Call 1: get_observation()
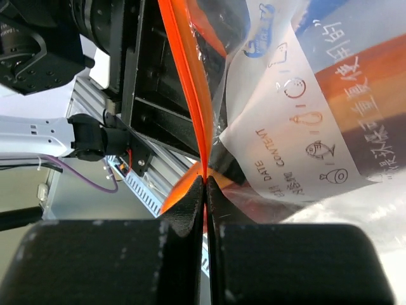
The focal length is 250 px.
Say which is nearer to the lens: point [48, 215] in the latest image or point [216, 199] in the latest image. It looks like point [216, 199] in the latest image is nearer.
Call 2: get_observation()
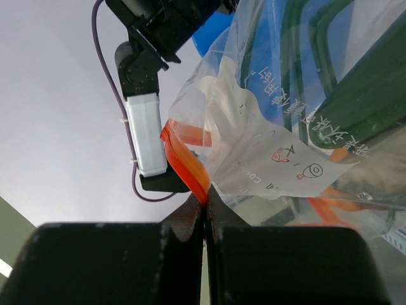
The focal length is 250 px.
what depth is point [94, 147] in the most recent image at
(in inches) Roughly 32.9 inches.
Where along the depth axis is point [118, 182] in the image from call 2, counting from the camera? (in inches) Approximately 35.5 inches.
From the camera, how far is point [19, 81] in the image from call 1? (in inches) Around 8.5 inches.
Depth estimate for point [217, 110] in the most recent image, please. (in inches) It's roughly 6.9 inches from the lens.
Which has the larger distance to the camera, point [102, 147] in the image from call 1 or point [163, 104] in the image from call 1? Point [102, 147] in the image from call 1 is the farther one.
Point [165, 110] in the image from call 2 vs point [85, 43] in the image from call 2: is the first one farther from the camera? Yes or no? yes
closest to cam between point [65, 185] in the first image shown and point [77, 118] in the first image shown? Going with point [77, 118] in the first image shown.
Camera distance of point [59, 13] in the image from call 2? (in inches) Looks like 27.1 inches.
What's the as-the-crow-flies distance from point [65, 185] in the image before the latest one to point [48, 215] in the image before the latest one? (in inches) Looks like 6.8 inches.
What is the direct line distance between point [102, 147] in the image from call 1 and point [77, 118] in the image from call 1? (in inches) ~3.0 inches
